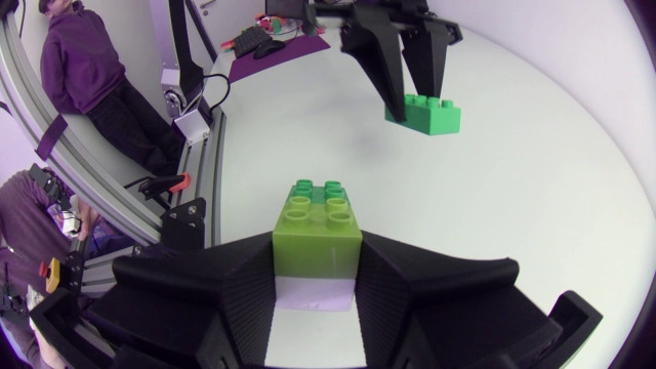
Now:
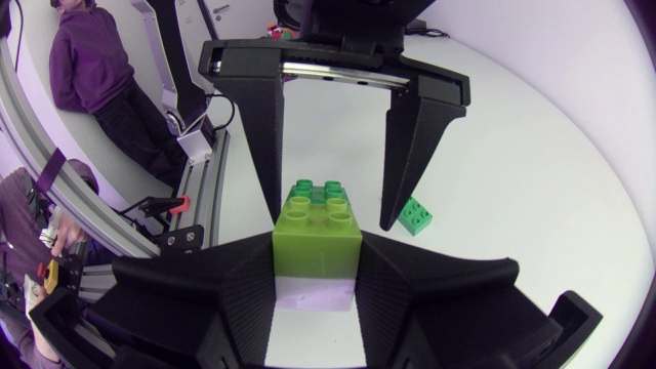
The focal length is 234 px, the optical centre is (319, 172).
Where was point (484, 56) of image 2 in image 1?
[472, 32]
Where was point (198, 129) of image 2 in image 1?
[195, 109]
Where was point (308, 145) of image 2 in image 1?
[304, 117]
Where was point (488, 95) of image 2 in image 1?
[478, 66]
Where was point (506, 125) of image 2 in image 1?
[498, 91]
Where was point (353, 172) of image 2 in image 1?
[351, 138]
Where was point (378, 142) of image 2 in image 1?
[374, 110]
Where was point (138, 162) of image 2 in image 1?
[134, 159]
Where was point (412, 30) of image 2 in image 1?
hidden
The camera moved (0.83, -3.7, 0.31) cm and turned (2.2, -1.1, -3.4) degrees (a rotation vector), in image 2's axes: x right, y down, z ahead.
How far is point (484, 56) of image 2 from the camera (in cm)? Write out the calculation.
Match in image 1: (472, 32)
Lens distortion: too large to triangulate
Depth by eye ≈ 59.5 cm
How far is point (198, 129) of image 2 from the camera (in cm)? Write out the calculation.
Match in image 1: (195, 109)
Lens distortion: too large to triangulate
Depth by eye ≈ 39.7 cm
